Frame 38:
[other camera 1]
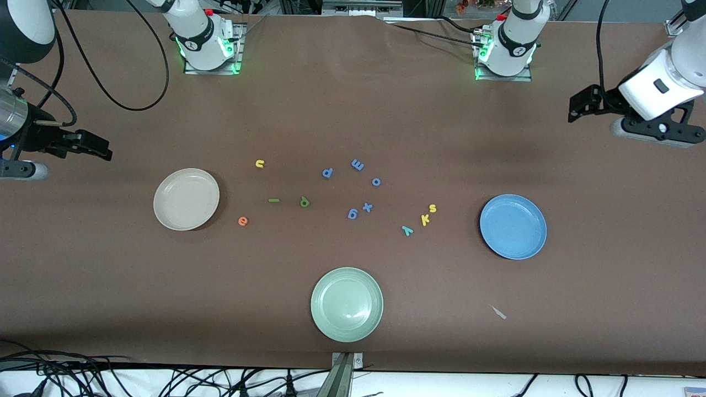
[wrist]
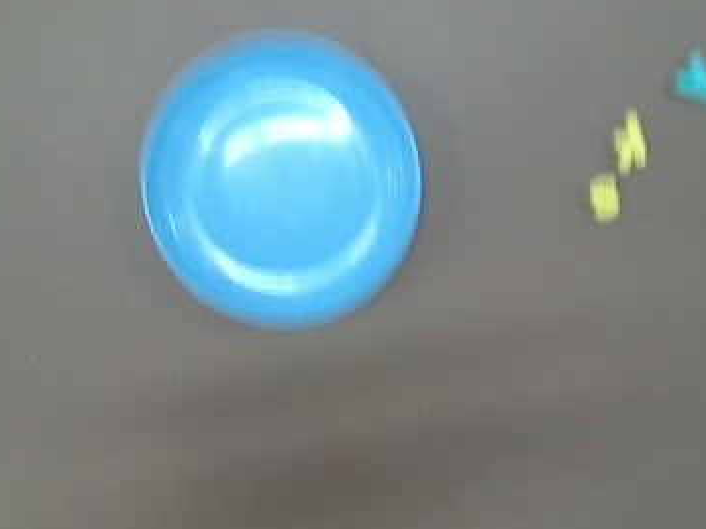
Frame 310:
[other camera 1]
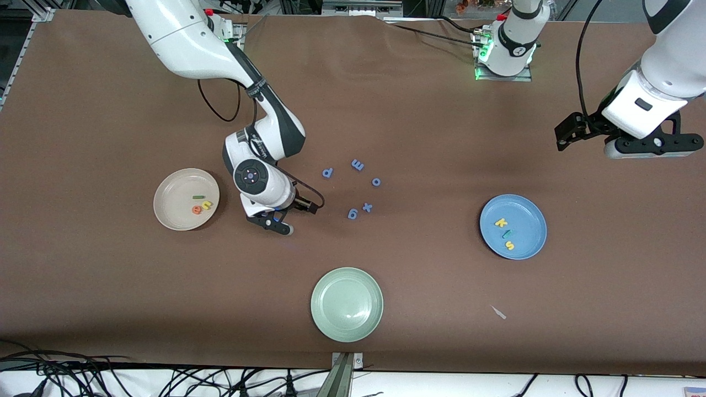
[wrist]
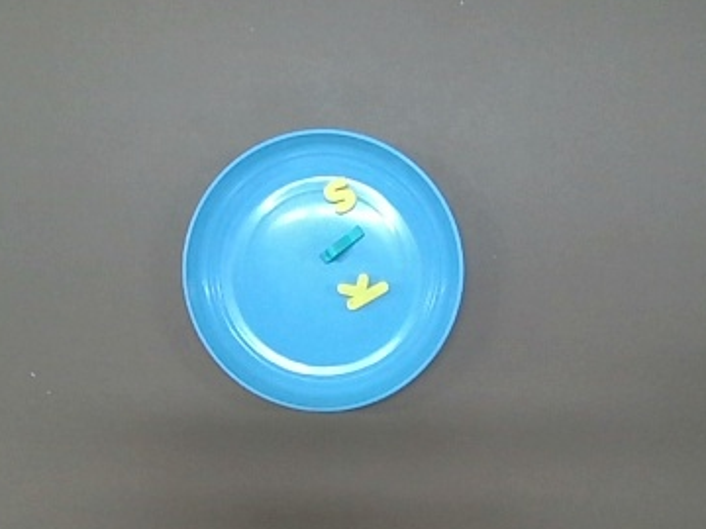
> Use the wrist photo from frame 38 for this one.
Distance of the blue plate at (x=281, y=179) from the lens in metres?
0.554 m.
